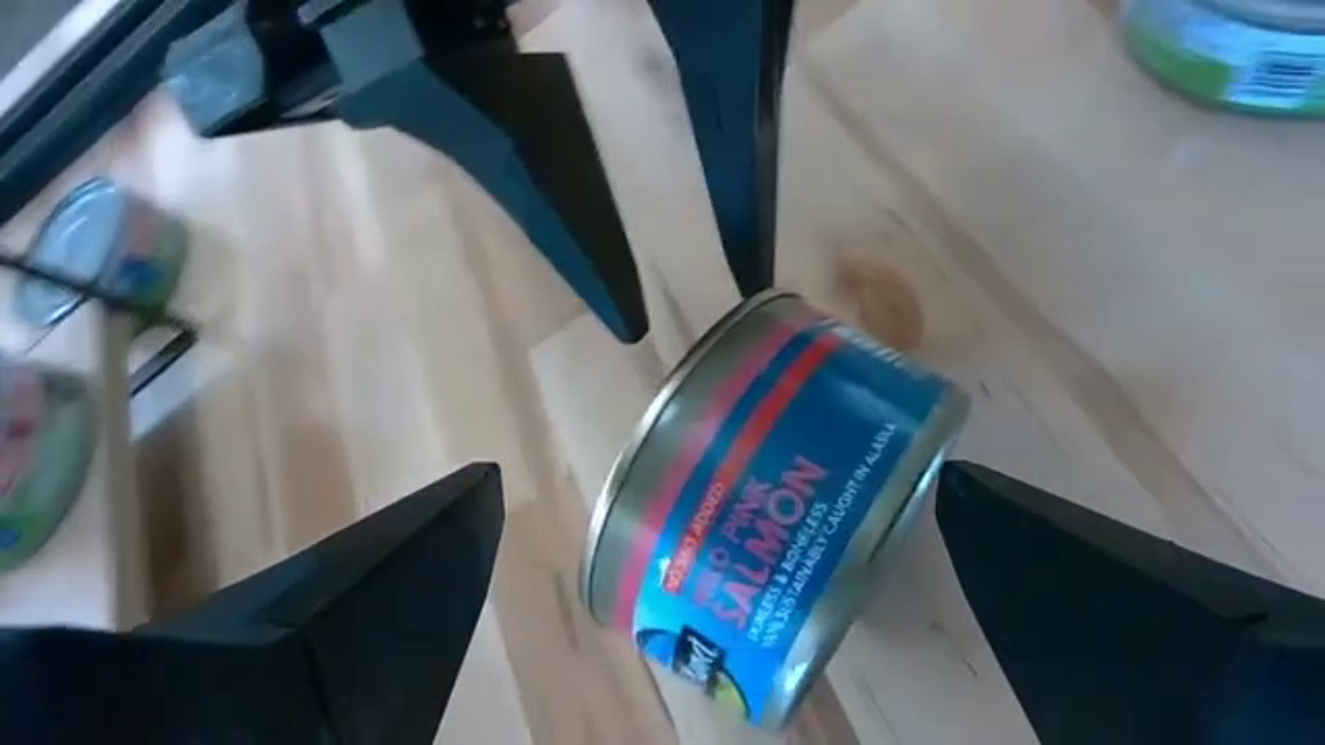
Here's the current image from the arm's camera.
Prompt: To grasp the blue-and-red salmon tin at <783, 497>, what opening width is needed? Round it. Say it as you would aloud.
Response: Four centimetres.

Prompt: i need the depth for the blue-and-red salmon tin at <783, 497>
Round it. Say it as you would aloud.
Response: Eleven centimetres.

Prompt: What is the maximum extent of the blue-and-red salmon tin at <783, 497>? Round it. Say it as you would aloud.
Response: Seven centimetres.

